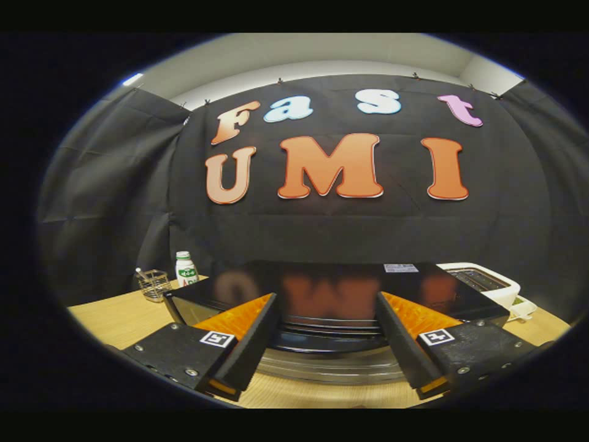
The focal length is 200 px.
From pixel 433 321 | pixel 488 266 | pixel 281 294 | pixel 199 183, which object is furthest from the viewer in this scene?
pixel 199 183

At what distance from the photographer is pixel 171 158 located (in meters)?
0.985

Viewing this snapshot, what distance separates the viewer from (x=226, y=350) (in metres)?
0.065

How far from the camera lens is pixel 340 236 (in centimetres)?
70.3

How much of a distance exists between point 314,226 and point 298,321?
1.987 ft

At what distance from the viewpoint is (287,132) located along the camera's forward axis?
76.4 cm

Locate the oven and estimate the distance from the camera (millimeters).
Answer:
(329, 294), 197 millimeters

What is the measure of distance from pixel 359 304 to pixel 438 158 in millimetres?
702

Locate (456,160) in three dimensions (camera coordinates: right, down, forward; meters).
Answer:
(0.594, -0.274, 0.520)

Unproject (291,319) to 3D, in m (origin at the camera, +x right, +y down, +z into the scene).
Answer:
(-0.006, 0.094, 0.146)

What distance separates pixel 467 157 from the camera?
0.499 meters

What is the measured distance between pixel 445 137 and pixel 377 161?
32.3 cm

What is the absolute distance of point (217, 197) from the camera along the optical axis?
91.4 centimetres

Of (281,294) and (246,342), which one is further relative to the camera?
(281,294)

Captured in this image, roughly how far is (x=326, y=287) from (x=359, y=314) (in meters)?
0.074

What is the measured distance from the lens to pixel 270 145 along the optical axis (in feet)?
2.605

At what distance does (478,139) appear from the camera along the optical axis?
0.468 meters

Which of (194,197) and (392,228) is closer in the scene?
(392,228)
